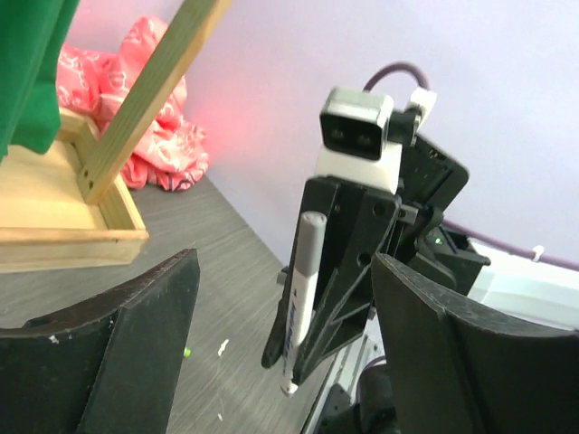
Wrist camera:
find the forward offset of the marker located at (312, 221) from the fingertips along the approach axis
[A] 1.5 in
[B] 0.8 in
B
Is the marker located on the left relative to the gripper in this image?
[A] No
[B] Yes
A
